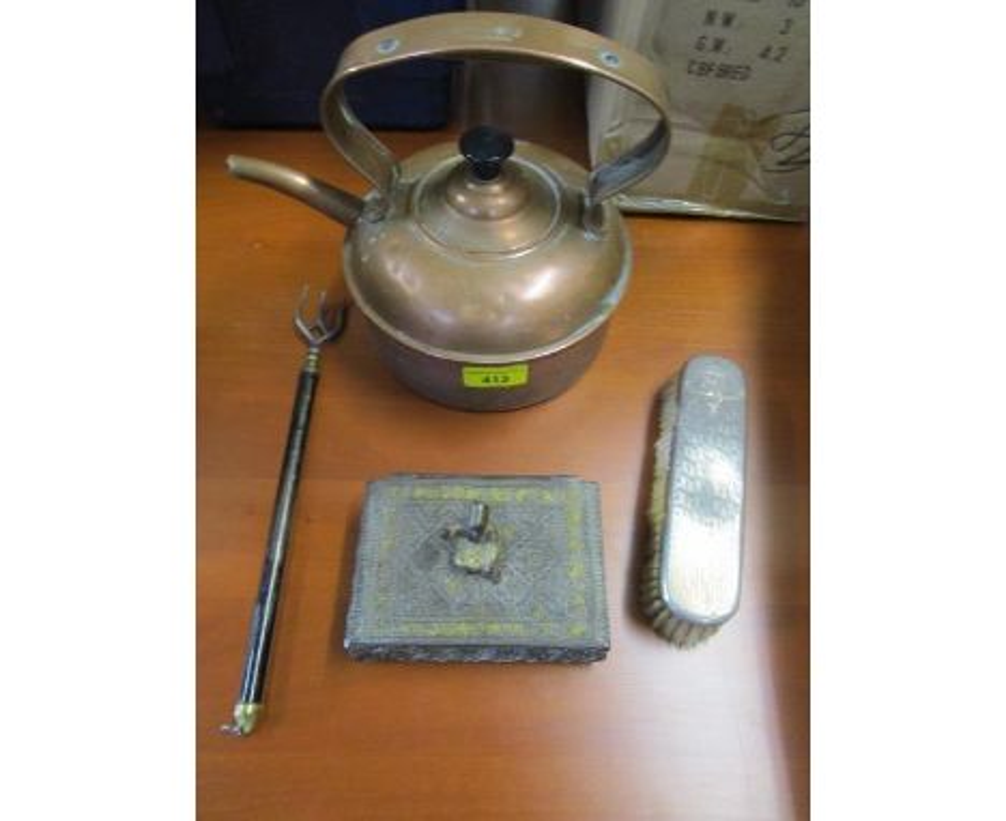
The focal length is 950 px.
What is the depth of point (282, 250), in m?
0.726
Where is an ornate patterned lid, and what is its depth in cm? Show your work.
Pixel: (480, 570)
Edge pixels: (355, 572), (602, 568)
Span in pixels = sqrt((602 - 355)**2 + (572 - 568)**2) = 247 px
Physical span ~ 14.4 cm
Depth = focal length * physical span / span in pixels = 950 * 14.4 / 247 = 55.4 cm
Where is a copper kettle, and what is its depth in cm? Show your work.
Pixel: (482, 220)
Edge pixels: (469, 13), (491, 409)
Span in pixels = sqrt((491 - 469)**2 + (409 - 13)**2) = 397 px
Physical span ~ 23.2 cm
Depth = focal length * physical span / span in pixels = 950 * 23.2 / 397 = 55.5 cm
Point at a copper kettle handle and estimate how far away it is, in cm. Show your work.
Pixel: (493, 46)
Edge pixels: (334, 76), (665, 93)
Span in pixels = sqrt((665 - 334)**2 + (93 - 76)**2) = 331 px
Physical span ~ 16.7 cm
Depth = focal length * physical span / span in pixels = 950 * 16.7 / 331 = 47.9 cm
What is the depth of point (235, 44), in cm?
71.6
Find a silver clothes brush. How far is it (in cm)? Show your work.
Pixel: (697, 503)
Edge pixels: (686, 645), (708, 357)
Span in pixels = sqrt((708 - 686)**2 + (645 - 357)**2) = 289 px
Physical span ~ 17.7 cm
Depth = focal length * physical span / span in pixels = 950 * 17.7 / 289 = 58.2 cm
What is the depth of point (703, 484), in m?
0.592
